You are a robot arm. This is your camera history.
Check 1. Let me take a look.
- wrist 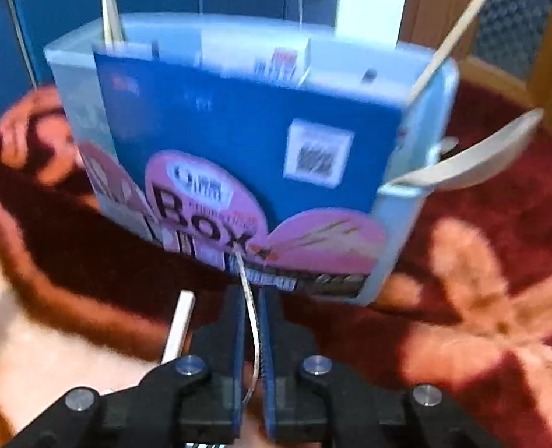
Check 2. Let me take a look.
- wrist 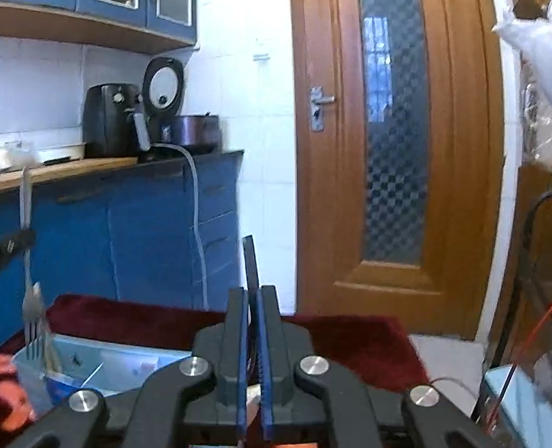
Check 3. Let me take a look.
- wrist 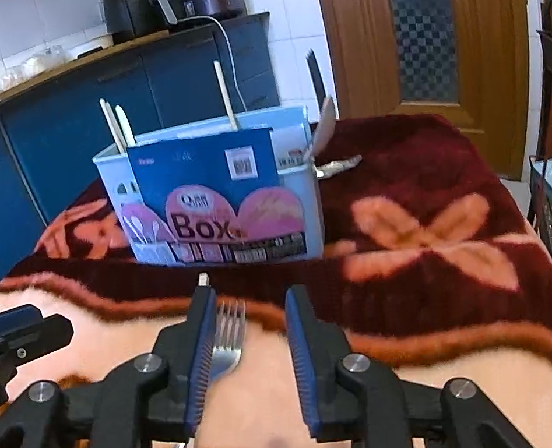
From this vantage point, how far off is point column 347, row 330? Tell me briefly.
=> Depth: 22.9 centimeters.
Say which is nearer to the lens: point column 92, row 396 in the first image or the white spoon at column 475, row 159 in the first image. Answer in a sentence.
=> Point column 92, row 396 in the first image is in front.
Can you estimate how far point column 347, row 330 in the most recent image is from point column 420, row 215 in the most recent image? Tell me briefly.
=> Somewhere around 15.4 centimeters.
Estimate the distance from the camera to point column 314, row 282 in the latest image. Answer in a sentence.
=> The camera is 27.3 centimeters from point column 314, row 282 in the latest image.
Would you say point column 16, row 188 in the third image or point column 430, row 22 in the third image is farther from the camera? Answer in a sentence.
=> Point column 430, row 22 in the third image is further away.
